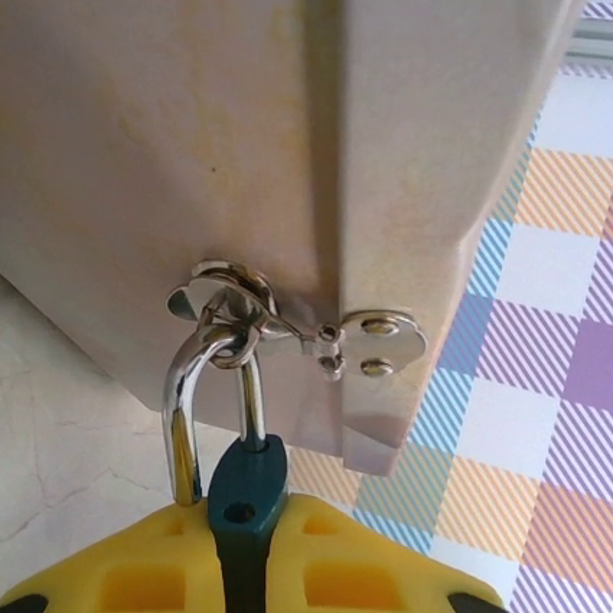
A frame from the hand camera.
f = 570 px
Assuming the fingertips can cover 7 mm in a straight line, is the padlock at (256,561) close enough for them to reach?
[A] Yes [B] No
B
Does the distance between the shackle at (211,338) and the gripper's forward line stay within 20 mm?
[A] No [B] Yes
A
